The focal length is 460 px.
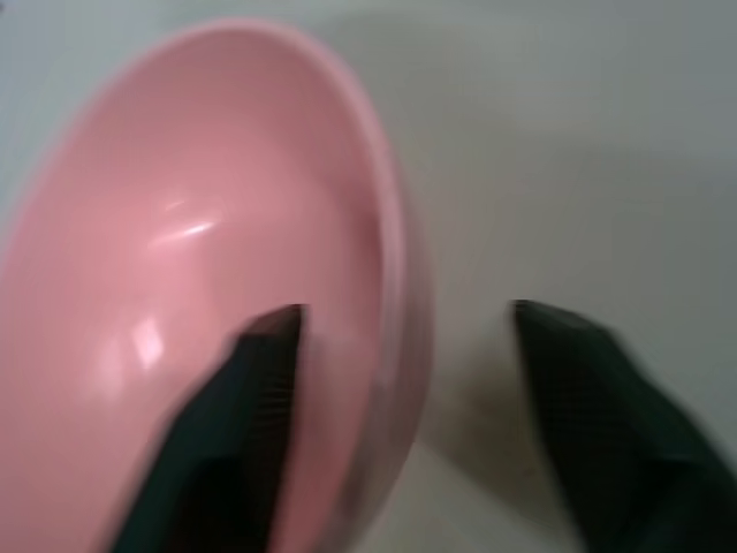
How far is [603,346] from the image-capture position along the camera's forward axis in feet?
0.244

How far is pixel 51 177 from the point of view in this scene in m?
0.152

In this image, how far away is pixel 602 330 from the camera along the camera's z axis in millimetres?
78

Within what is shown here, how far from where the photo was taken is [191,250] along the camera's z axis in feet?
0.539

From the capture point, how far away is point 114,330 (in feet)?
0.540

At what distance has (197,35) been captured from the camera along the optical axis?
11.9cm

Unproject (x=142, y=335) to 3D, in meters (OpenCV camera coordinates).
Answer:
(-0.083, 0.021, 0.165)

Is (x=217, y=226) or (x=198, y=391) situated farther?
(x=217, y=226)

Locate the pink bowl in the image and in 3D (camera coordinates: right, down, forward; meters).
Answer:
(207, 289), at (-0.057, 0.004, 0.161)

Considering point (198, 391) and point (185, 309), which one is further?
point (185, 309)

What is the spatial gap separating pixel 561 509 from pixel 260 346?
5.9 cm

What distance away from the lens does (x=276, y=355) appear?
7.7 centimetres

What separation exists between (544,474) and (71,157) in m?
0.165

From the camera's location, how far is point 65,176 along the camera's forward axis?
153 mm

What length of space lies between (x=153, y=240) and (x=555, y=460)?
149mm

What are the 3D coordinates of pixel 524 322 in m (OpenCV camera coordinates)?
(0.031, 0.009, 0.091)

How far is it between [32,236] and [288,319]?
0.123 meters
